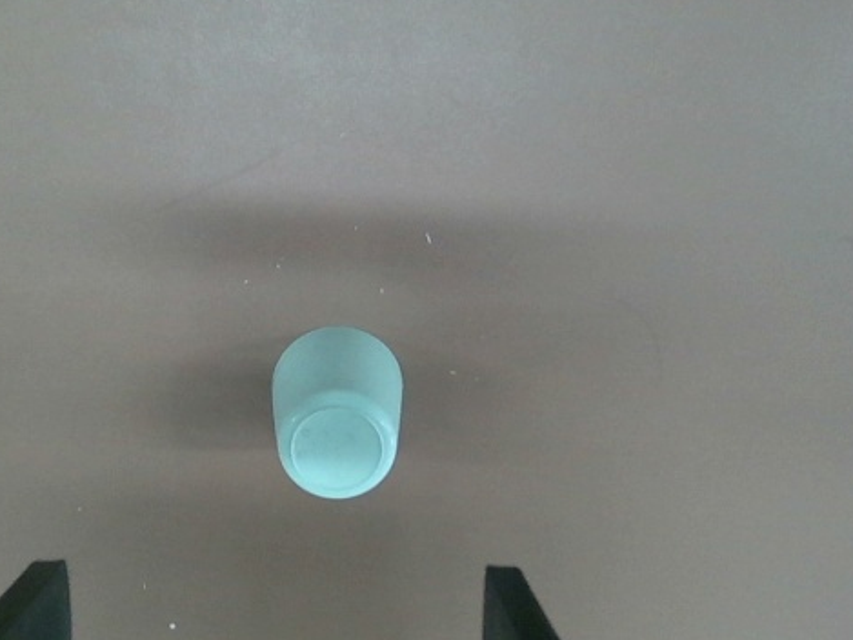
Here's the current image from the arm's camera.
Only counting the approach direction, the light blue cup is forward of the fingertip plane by 182 millimetres.
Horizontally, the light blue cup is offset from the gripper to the right.
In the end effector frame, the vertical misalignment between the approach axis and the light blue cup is 13 millimetres up.
